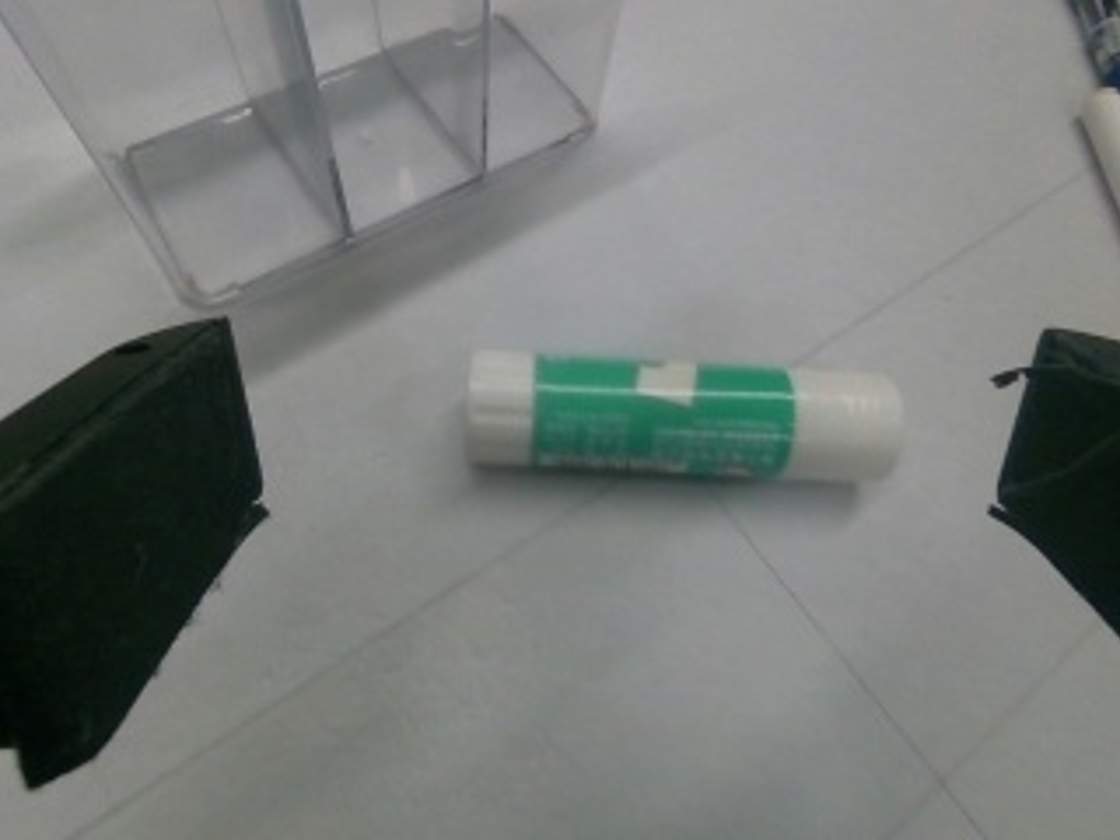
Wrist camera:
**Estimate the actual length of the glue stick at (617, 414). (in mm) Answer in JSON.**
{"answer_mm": 93}

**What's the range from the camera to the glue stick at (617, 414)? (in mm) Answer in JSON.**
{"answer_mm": 158}

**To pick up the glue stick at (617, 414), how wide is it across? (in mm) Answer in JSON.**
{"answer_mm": 23}

